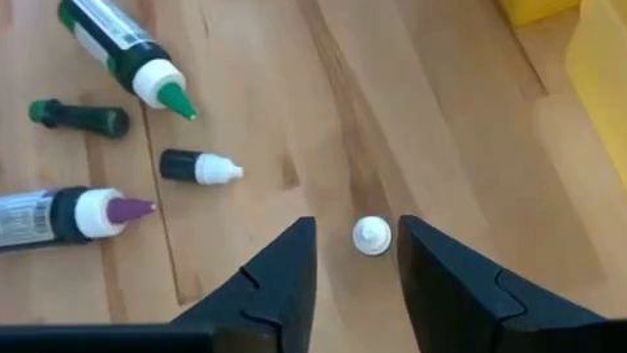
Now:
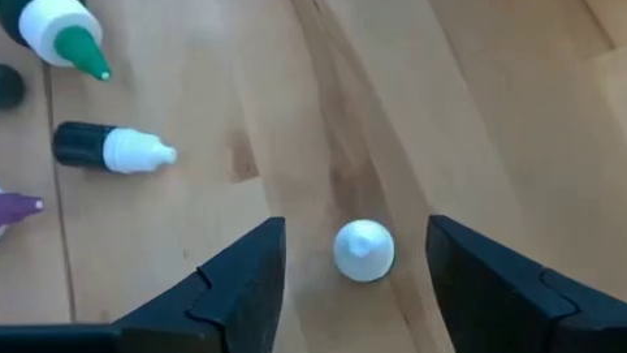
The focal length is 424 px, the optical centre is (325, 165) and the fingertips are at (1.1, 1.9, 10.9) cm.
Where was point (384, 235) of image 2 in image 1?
[385, 226]
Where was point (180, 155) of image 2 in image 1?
[245, 172]
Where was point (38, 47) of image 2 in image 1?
[146, 98]
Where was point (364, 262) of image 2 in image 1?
[372, 243]
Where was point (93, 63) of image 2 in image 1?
[183, 108]
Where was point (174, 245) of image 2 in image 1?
[243, 234]
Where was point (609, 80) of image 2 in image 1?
[543, 118]
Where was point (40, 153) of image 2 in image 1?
[144, 169]
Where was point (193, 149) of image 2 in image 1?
[253, 167]
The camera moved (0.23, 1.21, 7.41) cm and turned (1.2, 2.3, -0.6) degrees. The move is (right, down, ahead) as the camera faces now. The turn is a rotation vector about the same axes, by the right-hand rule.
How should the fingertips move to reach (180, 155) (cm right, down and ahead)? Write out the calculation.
Match in image 1: (245, 172)
Lens distortion: small
Without the rotation = (245, 172) rotated by (-1.2, -2.3, 0.6) degrees = (227, 180)
Parallax in x = 227 - 180 = 47 px
Pixels from centre = 227 - 325 = -98 px
Depth = (focal length · move right - pixels from centre · move ahead) / parallax = (424 · 0.23 - (-98) · 7.41) / 47 = (97.52 - (-726.18)) / 47 = 823.7 / 47 = 17.5 cm
Right of the camera = (x - centre x) · depth / focal length = (180 - 325) · 17.5 / 424 = -6.0 cm
Down from the camera = (y - centre y) · depth / focal length = (155 - 165) · 17.5 / 424 = -0.4 cm
Offset = (right, down, depth) - fingertips = (-6.0, -0.4, 17.5) - (1.1, 1.9, 10.9) = (-7.1, -2.3, 6.6) cm
Would closing now pinch that exact spot? no
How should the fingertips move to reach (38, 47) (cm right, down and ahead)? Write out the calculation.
Match in image 1: (146, 98)
Lens distortion: small
Without the rotation = (146, 98) rotated by (-1.2, -2.3, 0.6) degrees = (127, 104)
Parallax in x = 127 - 38 = 89 px
Pixels from centre = 127 - 325 = -198 px
Depth = (focal length · move right - pixels from centre · move ahead) / parallax = (424 · 0.23 - (-198) · 7.41) / 89 = (97.52 - (-1467.18)) / 89 = 1564.7 / 89 = 17.6 cm
Right of the camera ≈ -12.1 cm
Down from the camera ≈ -5.0 cm
Offset = (right, down, depth) - fingertips = (-12.1, -5.0, 17.6) - (1.1, 1.9, 10.9) = (-13.2, -6.9, 6.7) cm
Would closing now pinch that exact spot? no
